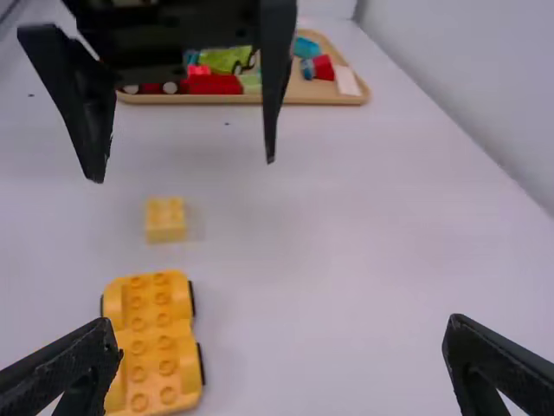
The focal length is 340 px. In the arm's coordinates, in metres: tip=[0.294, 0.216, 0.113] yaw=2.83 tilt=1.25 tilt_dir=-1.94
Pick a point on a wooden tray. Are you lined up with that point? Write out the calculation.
Wooden tray: pixel (195, 99)
Spot straight below the gripper: below the image
Gap right in the image ≈ -0.091 m
Gap up in the image ≈ 0.373 m
Image right, in the arm's axes = (cos(yaw), sin(yaw)) = (cos(2.83), sin(2.83)) = (-0.952, 0.307)
Image up, in the arm's axes = (-sin(yaw), cos(yaw)) = (-0.307, -0.952)
Move = gap right × image right + gap up × image up = -0.091 × (-0.952, 0.307) + 0.373 × (-0.307, -0.952) = (-0.028, -0.383) m
Goal = tip + move = (0.294, 0.216) + (-0.028, -0.383) = (0.266, -0.167) m
Length of the move = √((-0.028)² + (-0.383)²) = 0.384 m
Lined up (within 0.02 m)? 0.384 ≥ 0.02, so no
